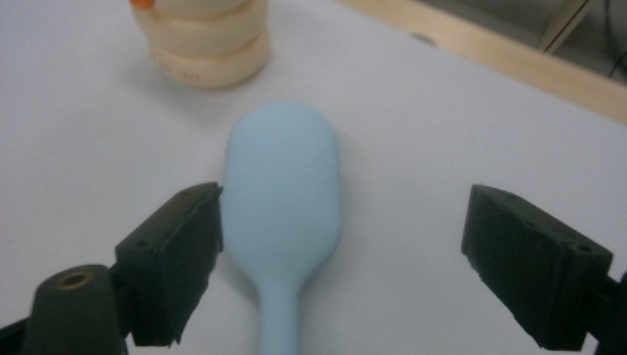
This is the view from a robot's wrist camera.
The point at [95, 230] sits 209 millimeters from the camera.
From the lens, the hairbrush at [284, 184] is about 184 millimeters away.
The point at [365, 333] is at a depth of 184 millimeters.
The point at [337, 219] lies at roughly 184 millimeters from the camera.
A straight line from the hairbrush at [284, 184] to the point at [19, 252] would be 173 millimeters long.
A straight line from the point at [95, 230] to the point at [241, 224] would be 107 millimeters long.
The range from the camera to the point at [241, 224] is 179 millimeters.
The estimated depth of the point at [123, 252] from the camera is 62 millimeters.
